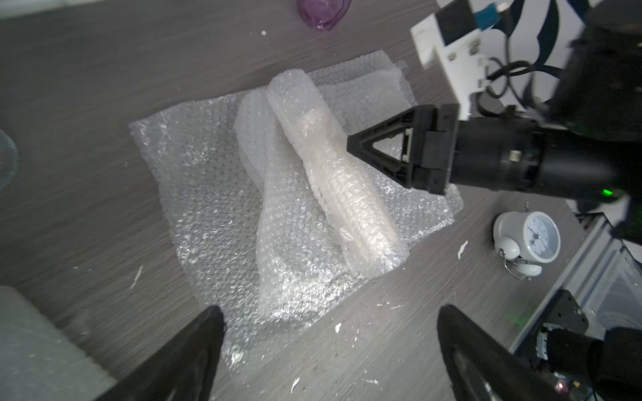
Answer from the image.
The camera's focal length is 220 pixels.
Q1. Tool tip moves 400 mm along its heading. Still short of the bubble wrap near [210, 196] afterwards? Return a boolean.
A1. false

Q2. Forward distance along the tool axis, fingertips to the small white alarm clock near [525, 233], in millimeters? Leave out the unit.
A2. 220

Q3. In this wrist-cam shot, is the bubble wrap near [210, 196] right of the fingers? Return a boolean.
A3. false

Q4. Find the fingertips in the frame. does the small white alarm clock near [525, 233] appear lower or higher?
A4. higher

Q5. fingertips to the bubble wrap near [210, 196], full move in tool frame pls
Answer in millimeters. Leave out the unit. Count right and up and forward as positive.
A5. -145, -42, 184

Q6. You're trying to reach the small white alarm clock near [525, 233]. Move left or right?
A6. right

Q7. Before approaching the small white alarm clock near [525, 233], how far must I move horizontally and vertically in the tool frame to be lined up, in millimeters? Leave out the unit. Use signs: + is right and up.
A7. 306, -121

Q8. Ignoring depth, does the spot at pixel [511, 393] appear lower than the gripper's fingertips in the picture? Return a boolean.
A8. true

